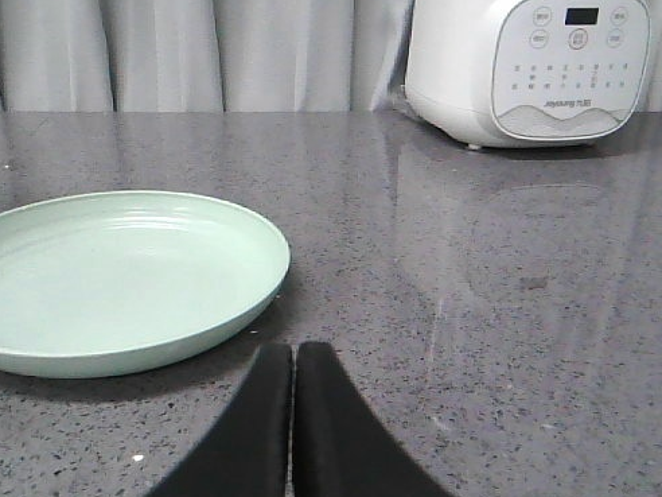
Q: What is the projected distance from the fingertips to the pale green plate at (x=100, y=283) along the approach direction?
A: 24.3 cm
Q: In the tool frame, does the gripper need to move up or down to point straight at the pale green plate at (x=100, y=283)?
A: Down
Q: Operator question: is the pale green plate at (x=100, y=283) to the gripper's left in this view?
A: Yes
